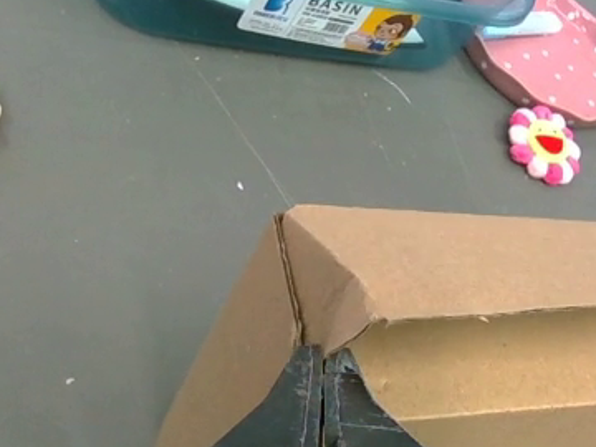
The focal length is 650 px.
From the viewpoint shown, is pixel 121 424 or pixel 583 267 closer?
pixel 583 267

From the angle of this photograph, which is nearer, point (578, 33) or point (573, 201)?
point (573, 201)

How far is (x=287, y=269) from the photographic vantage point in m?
0.16

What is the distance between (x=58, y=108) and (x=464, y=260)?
305 millimetres

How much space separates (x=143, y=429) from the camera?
0.30m

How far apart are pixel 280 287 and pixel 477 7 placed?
14.59 inches

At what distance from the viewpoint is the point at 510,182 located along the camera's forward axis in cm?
51.0

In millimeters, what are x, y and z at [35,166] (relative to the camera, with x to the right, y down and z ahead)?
(-144, -31, 364)

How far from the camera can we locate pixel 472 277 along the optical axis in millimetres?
150

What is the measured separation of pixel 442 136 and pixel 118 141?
249mm

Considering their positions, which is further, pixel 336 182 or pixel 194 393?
pixel 336 182

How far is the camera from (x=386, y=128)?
0.49 m

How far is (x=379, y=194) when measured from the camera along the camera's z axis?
0.45 meters

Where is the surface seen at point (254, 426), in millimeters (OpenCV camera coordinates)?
(-7, 31, 95)

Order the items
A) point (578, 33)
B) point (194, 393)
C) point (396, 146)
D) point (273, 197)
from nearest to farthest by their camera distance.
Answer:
point (194, 393)
point (273, 197)
point (396, 146)
point (578, 33)

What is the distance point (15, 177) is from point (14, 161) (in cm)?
1.1

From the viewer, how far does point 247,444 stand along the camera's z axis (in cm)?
8.7

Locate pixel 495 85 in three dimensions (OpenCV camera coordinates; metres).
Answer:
(0.172, -0.119, 0.568)

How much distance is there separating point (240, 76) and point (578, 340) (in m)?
0.33

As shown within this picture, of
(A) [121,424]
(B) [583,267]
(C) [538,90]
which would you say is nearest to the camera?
(B) [583,267]

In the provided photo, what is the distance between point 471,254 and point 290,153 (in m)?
0.29

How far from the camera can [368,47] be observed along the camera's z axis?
1.610 feet

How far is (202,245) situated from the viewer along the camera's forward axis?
37.5 centimetres
